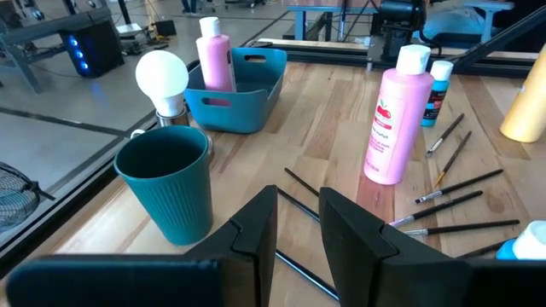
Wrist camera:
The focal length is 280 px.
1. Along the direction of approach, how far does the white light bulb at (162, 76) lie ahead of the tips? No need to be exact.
22 cm
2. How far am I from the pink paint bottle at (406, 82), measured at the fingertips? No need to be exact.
22 cm
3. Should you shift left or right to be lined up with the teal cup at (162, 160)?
Left
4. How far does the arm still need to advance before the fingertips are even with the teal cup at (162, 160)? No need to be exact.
17 cm
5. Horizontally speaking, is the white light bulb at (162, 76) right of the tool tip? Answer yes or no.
No
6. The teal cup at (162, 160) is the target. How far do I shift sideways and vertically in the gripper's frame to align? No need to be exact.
Left: 13 cm, down: 5 cm
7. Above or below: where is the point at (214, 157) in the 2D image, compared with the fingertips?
Above
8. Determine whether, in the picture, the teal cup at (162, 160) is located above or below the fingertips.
Above
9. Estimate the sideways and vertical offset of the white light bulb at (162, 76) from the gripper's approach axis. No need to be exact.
Left: 14 cm, up: 3 cm
